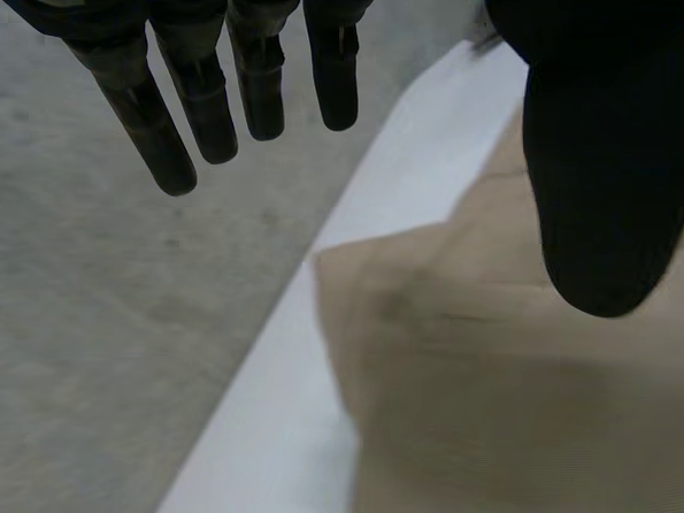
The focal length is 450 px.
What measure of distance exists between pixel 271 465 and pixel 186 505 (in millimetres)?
136

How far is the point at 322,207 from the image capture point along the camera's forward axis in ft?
2.248

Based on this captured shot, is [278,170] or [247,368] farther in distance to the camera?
[278,170]

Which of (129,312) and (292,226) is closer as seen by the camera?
(129,312)

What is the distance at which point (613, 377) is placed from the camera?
17.3 centimetres

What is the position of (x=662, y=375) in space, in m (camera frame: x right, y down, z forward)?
(0.116, 0.043, 0.161)

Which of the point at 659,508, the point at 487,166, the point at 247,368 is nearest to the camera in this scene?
the point at 659,508

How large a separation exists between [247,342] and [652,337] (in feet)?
1.504

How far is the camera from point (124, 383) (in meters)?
0.466

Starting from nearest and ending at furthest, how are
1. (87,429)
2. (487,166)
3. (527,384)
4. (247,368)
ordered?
(527,384), (487,166), (87,429), (247,368)

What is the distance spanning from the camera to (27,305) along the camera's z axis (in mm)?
436

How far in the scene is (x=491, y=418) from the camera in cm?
19.9

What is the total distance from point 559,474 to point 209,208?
1.648 ft

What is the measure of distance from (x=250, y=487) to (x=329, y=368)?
0.106 m

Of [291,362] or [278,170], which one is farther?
[278,170]

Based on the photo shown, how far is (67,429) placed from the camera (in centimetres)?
42.7

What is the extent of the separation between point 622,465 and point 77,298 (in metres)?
0.484

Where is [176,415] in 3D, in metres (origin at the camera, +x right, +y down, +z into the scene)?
(-0.181, 0.175, 0.487)

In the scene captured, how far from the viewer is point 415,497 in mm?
204

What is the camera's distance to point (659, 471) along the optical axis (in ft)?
0.474

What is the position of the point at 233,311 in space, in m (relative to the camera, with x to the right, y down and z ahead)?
(-0.134, 0.068, 0.558)

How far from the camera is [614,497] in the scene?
14.9 cm

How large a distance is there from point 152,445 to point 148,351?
0.098 metres
